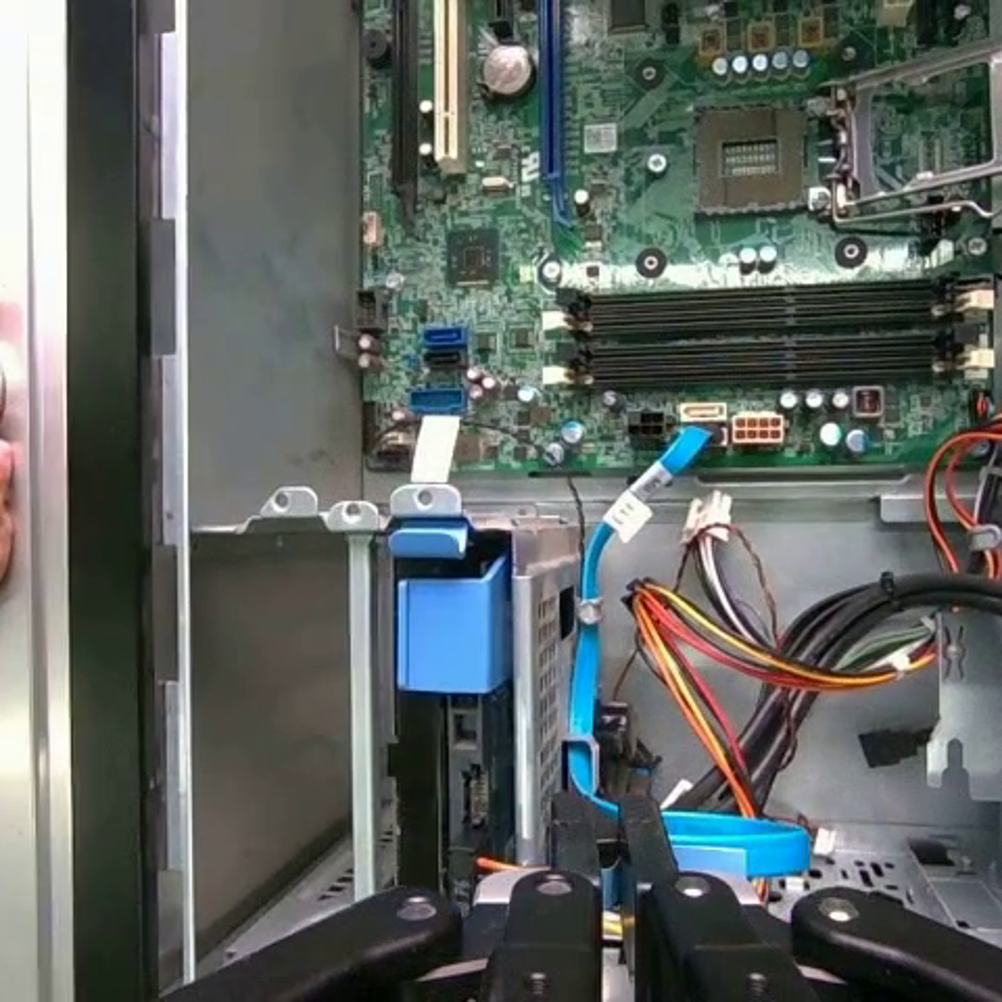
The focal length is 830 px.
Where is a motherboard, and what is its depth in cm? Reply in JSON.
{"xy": [627, 239], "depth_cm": 32.6}
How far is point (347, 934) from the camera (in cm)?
9.8
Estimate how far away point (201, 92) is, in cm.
24.4
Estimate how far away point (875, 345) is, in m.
0.30
